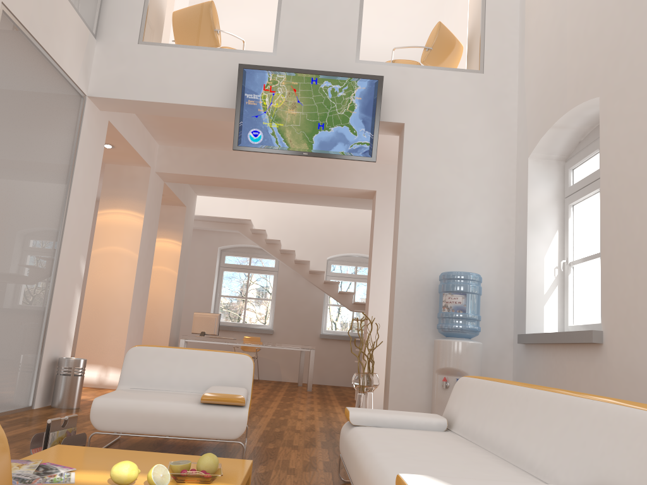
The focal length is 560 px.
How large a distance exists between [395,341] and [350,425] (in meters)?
2.15

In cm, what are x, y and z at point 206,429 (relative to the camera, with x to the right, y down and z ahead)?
(-69, 110, 330)

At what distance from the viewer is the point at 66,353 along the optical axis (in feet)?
18.2

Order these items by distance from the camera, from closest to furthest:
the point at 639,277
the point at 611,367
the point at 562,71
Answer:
the point at 639,277 < the point at 611,367 < the point at 562,71

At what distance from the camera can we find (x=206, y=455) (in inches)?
96.3

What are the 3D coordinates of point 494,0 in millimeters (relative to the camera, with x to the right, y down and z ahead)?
(1774, -2509, 5816)

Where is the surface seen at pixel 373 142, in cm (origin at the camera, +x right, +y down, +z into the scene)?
(48, -96, 539)

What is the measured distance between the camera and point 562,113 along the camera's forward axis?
14.8 feet

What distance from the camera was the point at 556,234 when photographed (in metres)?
5.07

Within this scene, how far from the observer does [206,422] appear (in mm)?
3309

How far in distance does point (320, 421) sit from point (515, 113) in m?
3.69

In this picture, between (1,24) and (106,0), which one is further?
(106,0)

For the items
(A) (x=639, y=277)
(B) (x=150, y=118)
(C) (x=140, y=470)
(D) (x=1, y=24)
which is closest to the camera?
(C) (x=140, y=470)

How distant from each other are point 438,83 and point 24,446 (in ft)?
15.4

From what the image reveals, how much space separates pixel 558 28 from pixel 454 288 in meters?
2.37

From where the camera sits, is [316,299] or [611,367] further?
[316,299]

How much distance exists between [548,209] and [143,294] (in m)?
5.46

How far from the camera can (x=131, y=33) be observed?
5.66m

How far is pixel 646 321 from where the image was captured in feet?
10.3

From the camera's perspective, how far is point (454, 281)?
487cm

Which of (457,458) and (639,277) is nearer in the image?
(457,458)

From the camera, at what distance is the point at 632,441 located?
1538 mm

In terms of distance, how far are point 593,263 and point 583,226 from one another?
13.4 inches
